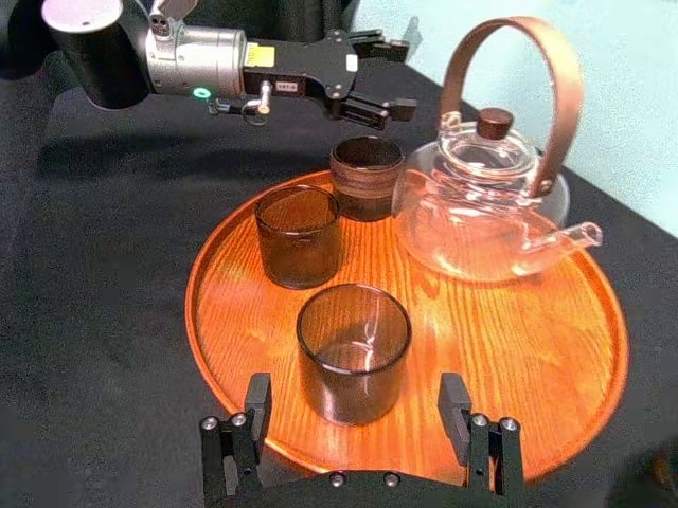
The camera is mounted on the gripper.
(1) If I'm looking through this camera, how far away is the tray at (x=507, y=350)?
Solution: 29.7 centimeters
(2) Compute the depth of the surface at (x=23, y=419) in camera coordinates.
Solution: 26.1 centimeters
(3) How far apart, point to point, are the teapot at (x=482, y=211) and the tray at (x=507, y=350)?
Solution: 10.4 centimeters
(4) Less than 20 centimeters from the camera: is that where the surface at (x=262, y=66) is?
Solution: No
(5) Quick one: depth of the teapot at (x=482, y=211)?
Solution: 31.2 centimeters
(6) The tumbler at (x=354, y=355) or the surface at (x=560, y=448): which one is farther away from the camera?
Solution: The tumbler at (x=354, y=355)
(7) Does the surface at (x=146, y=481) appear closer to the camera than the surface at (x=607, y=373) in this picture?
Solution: Yes
